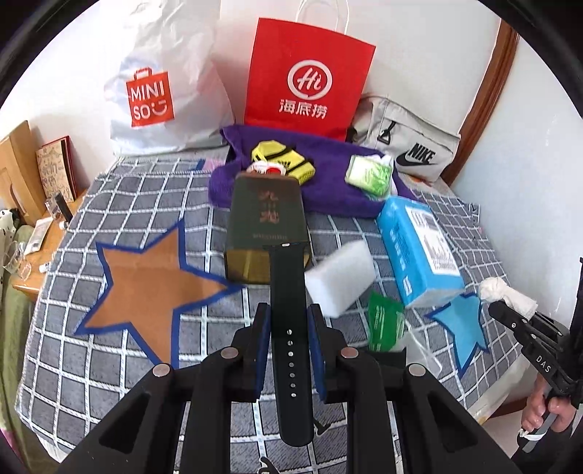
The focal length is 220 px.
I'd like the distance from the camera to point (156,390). Around 5.2cm.
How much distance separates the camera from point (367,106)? The camera is 41.4cm from point (367,106).
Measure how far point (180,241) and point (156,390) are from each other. 22.3cm
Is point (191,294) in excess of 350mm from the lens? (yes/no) no
